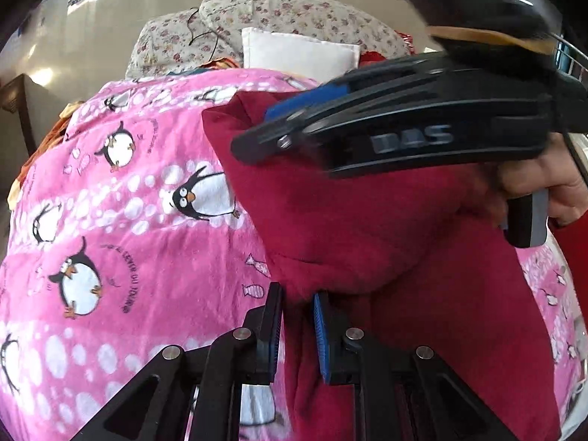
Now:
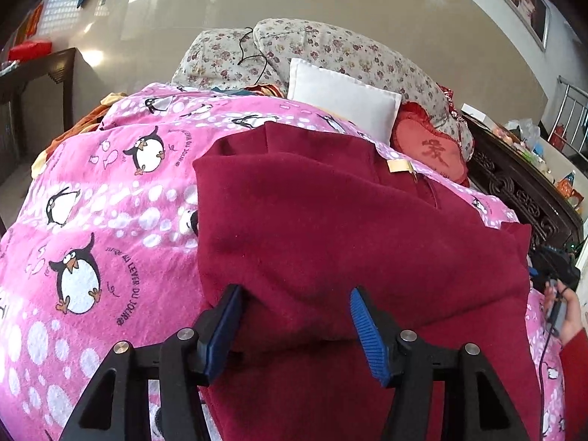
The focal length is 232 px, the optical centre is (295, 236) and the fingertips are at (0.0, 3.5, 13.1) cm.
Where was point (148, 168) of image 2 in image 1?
[122, 162]
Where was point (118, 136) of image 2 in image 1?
[86, 140]
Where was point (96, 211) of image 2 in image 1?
[82, 216]
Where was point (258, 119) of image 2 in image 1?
[218, 92]
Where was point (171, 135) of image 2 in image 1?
[138, 126]
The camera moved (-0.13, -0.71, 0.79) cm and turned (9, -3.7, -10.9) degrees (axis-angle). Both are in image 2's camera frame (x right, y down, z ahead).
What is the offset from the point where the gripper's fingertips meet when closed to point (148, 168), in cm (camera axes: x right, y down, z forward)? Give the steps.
Same point in image 1: (122, 162)
Lens distortion: too large to triangulate
Depth ~ 16.4 cm
Right of the camera ~ -12.6 cm
Down from the camera ~ -5.8 cm
Offset = (right, down, depth) - fingertips = (-12.6, -5.8, 16.4) - (0.0, 3.5, 13.1) = (-12.6, -9.3, 3.3) cm
If I closed now, would that point be between the fingertips? no
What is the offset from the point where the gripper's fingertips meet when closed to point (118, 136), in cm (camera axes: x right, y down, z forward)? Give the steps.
Same point in image 1: (86, 140)
Lens distortion: too large to triangulate
Depth ~ 17.3 cm
Right of the camera ~ -18.4 cm
Down from the camera ~ -10.5 cm
Offset = (right, down, depth) - fingertips = (-18.4, -10.5, 17.3) - (0.0, 3.5, 13.1) = (-18.4, -14.0, 4.2) cm
If I closed now, would that point be between the fingertips? no
